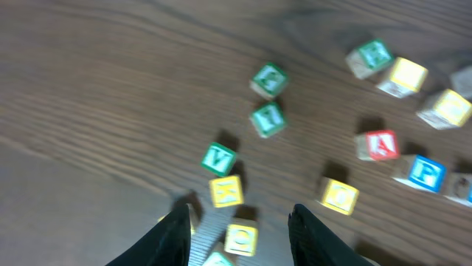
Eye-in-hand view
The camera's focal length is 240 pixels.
Question: what's the side-to-side gap from the fingers to the yellow-edged block at column 225, row 187
Answer: left by 1.3cm

Question: Relative to where the hand is now, is the yellow block at column 340, row 196 left or right?
[a] right
[b] left
Answer: a

Question: Moving forward 20cm along where it's aimed, does the hand stay short of the yellow block at column 340, row 196?
[a] No
[b] Yes
Answer: a

Question: Along the gripper's pointing direction, how far is the fingertip plane from the yellow-edged block at column 225, row 187?
[a] 13.8cm
[b] 7.2cm
[c] 3.8cm
Answer: a

